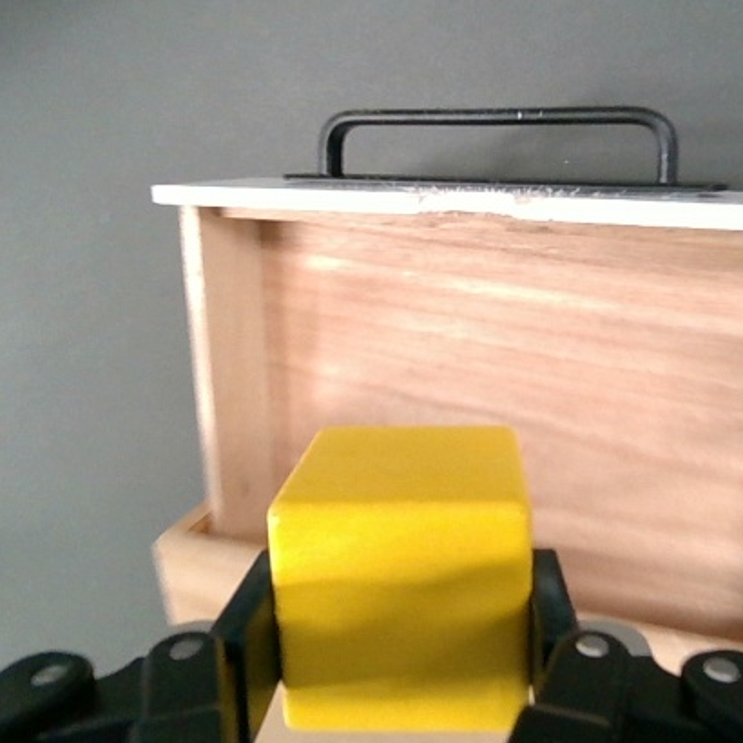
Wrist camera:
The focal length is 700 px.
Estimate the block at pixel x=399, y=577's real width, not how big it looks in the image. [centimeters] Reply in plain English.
Somewhere near 5.0 centimetres.
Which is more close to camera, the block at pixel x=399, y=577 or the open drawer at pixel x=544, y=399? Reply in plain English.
It looks like the block is nearer.
